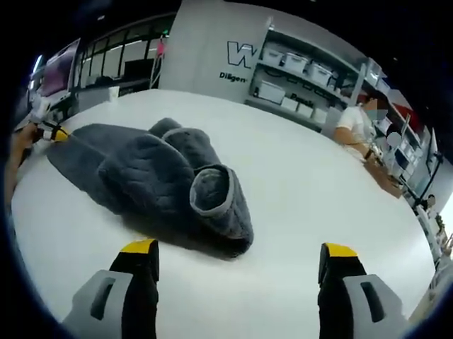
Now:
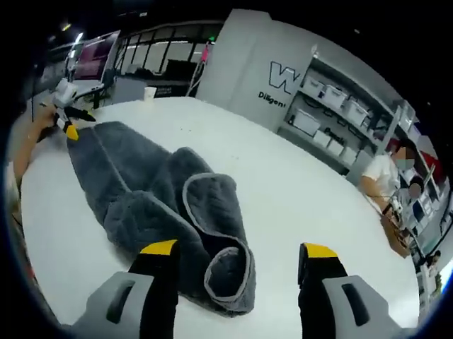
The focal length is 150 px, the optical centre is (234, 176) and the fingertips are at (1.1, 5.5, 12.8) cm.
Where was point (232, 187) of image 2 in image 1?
[205, 138]
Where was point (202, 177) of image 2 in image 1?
[176, 132]
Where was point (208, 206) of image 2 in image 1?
[187, 153]
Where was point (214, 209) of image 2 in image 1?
[192, 154]
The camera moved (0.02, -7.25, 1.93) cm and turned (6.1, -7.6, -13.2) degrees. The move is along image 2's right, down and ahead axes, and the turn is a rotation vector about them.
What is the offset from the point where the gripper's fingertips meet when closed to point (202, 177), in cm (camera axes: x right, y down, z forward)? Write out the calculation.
Match in image 1: (176, 132)
Lens distortion: too large to triangulate
Depth ≈ 23.8 cm
Right of the camera = (x − centre x) × depth / focal length = (202 − 234) × 23.8 / 150 = -5.1 cm
Down from the camera = (y − centre y) × depth / focal length = (177 − 176) × 23.8 / 150 = 0.2 cm
From the fingertips = (right, down, depth) − fingertips = (-5.1, 0.2, 23.8) − (1.1, 5.5, 12.8) = (-6.2, -5.3, 11.0) cm
If I closed now, would that point be between the fingertips? no
